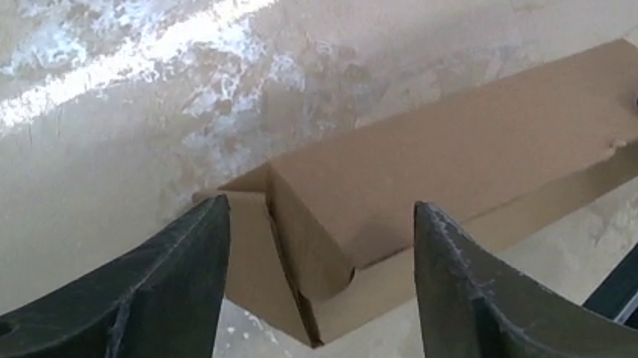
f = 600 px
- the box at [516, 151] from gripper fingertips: 3.1 inches
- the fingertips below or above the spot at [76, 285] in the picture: above
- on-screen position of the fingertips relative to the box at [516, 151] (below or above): below
